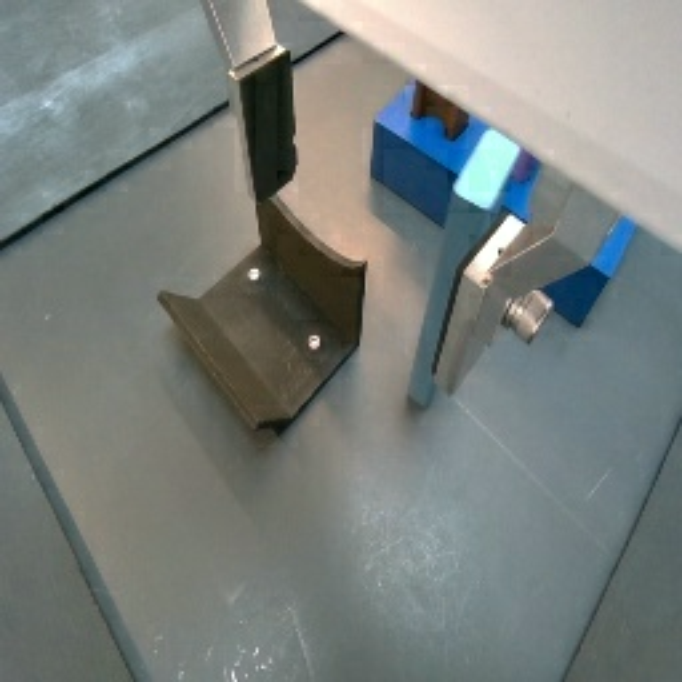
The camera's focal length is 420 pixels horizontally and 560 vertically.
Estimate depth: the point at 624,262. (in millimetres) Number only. 388
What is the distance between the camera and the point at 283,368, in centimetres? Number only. 32.6
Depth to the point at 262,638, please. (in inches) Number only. 9.9
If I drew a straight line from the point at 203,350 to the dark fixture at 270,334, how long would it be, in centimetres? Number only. 6.0
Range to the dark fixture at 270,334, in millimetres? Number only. 340
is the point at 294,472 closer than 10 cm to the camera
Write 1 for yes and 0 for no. 0
